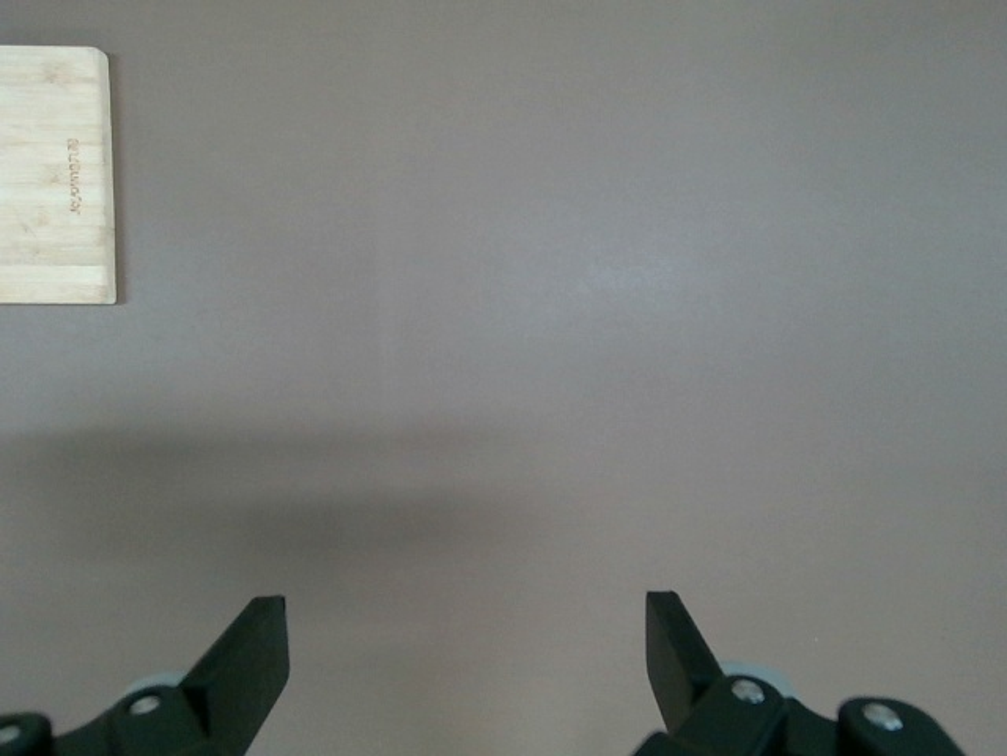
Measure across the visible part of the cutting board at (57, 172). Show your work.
True span ≈ 23.9 cm
Edge pixels: (57, 48), (57, 303)
Span in the image = 303 - 48 = 255 px
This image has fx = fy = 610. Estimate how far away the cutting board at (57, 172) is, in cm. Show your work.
Distance = focal length × true span / span in the image = 610 × 23.9 / 255 = 57.2 cm
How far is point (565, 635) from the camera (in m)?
0.624
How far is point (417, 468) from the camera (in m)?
0.613
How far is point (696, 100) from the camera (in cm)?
58.0
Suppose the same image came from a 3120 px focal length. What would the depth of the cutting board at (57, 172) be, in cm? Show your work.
Distance = focal length × true span / span in the image = 3120 × 23.9 / 255 = 292.4 cm
